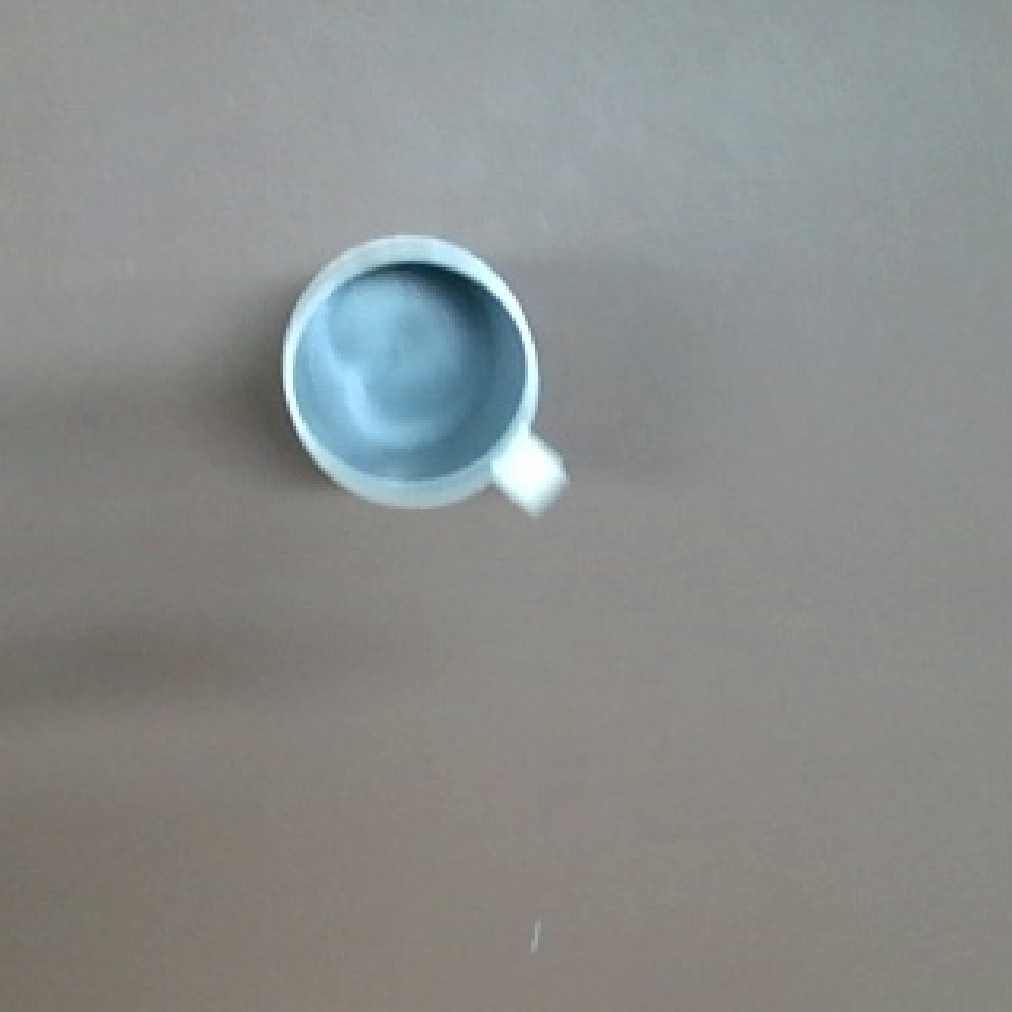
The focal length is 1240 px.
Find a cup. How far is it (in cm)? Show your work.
Location: (405, 342)
Edges: (378, 239), (443, 505)
Size in the image = sqrt((443 - 378)**2 + (505 - 239)**2) = 274 px
Physical size ~ 10.1 cm
Depth = focal length * physical size / size in the image = 1240 * 10.1 / 274 = 45.7 cm
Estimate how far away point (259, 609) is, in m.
0.510
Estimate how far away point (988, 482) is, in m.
0.486
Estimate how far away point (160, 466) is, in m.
0.495
